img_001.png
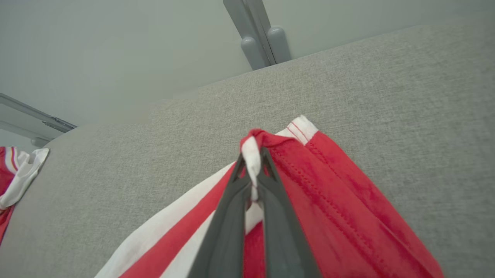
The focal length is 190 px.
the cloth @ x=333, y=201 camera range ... 10.3 centimeters
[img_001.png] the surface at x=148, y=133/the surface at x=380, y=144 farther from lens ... the surface at x=148, y=133
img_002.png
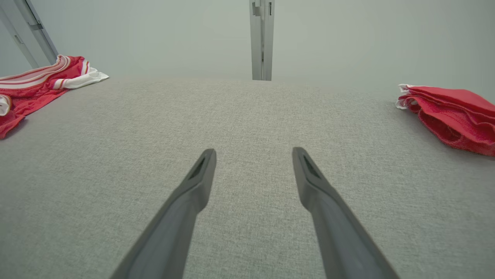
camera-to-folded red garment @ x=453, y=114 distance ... 22.0 centimeters
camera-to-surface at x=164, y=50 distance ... 76.6 centimeters
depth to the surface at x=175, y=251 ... 6.2 centimeters
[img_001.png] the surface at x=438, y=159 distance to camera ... 10.7 centimeters
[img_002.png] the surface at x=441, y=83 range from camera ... 60.3 centimeters
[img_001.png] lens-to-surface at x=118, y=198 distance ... 19.3 centimeters
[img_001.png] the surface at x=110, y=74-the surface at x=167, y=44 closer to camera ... the surface at x=167, y=44
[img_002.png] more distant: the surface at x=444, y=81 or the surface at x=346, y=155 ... the surface at x=444, y=81
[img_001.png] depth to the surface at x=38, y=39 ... 49.2 centimeters
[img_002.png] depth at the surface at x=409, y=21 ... 53.1 centimeters
